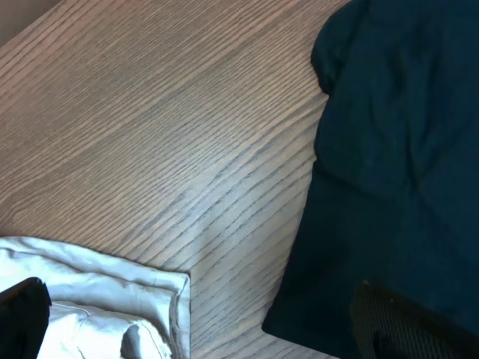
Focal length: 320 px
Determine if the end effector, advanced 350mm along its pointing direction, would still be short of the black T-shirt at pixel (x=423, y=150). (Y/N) N
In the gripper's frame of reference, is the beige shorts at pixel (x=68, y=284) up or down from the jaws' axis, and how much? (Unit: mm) 148mm down
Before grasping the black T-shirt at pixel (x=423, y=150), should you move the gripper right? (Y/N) Y
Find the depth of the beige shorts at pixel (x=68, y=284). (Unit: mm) ~306mm
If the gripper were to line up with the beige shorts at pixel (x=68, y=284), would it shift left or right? left
